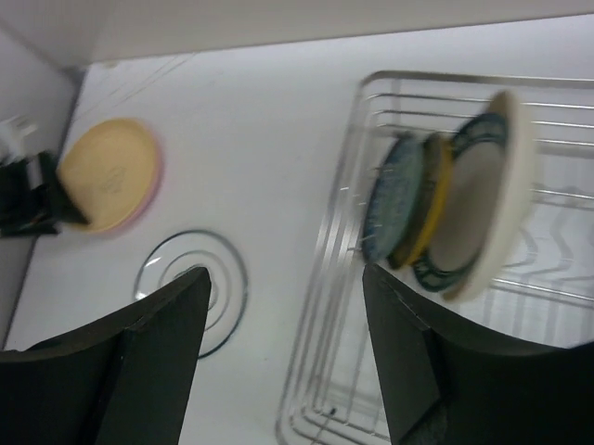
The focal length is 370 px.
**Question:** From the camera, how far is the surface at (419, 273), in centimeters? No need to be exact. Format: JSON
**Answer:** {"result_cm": 39}

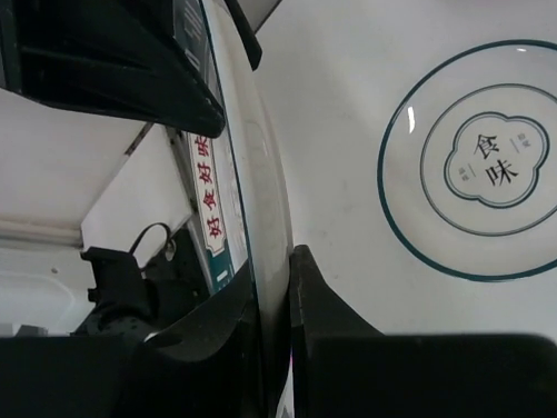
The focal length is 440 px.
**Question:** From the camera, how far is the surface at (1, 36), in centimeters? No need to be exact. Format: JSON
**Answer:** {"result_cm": 16}

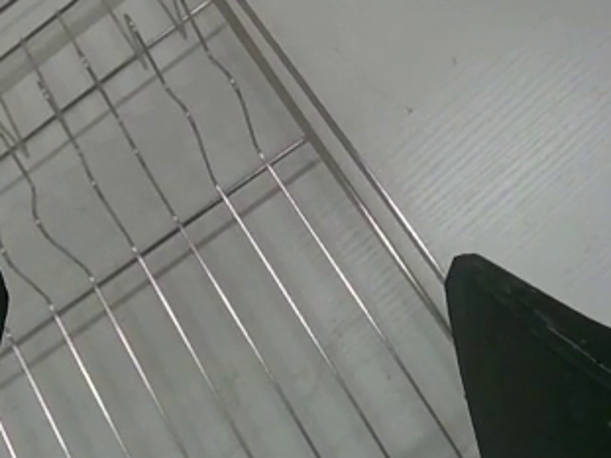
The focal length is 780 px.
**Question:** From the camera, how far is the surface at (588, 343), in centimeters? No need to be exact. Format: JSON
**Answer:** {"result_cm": 10}

